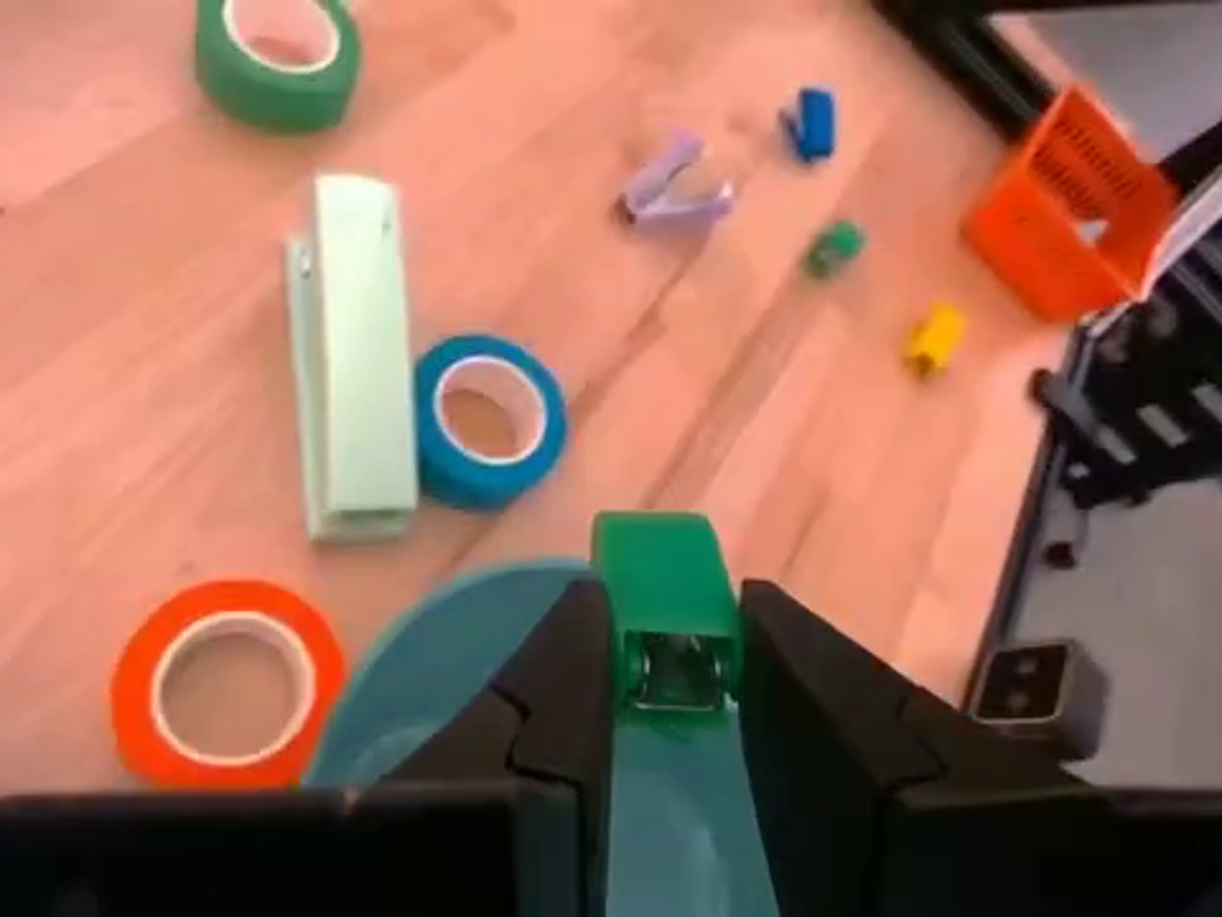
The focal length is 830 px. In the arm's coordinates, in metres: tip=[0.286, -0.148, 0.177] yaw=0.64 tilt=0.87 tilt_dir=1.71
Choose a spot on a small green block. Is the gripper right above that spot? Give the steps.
Small green block: at (663, 599)
Spot straight below the gripper: (668, 611)
Error right in the image: about -0.004 m
Error up in the image: about 0.000 m
Image right, in the arm's axes = (cos(yaw), sin(yaw)) = (cos(0.64), sin(0.64)) = (0.802, 0.597)
Image up, in the arm's axes = (-sin(yaw), cos(yaw)) = (-0.597, 0.802)
Move = error right * image right + error up * image up = -0.004 * (0.802, 0.597) + 0.000 * (-0.597, 0.802) = (-0.003, -0.002) m
New position = tip + move = (0.286, -0.148) + (-0.003, -0.002) = (0.283, -0.150) m
Distance to move = sqrt((-0.003)^2 + (-0.002)^2) = 0.004 m
Lined up (within 0.02 m)? 0.004 < 0.02, so yes
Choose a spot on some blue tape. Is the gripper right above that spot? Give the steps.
Blue tape: at (487, 421)
Spot straight below the gripper: (668, 611)
Error right in the image: about 0.044 m (measured parallel to the ground, though from here the point appears left of the landing spot)
Error up in the image: about 0.114 m
Image right, in the arm's axes = (cos(yaw), sin(yaw)) = (cos(0.64), sin(0.64)) = (0.802, 0.597)
Image up, in the arm's axes = (-sin(yaw), cos(yaw)) = (-0.597, 0.802)
Move = error right * image right + error up * image up = 0.044 * (0.802, 0.597) + 0.114 * (-0.597, 0.802) = (-0.033, 0.118) m
New position = tip + move = (0.286, -0.148) + (-0.033, 0.118) = (0.253, -0.030) m
Distance to move = sqrt((-0.033)^2 + 0.118^2) = 0.123 m
Lined up (within 0.02 m)? 0.123 >= 0.02, so no
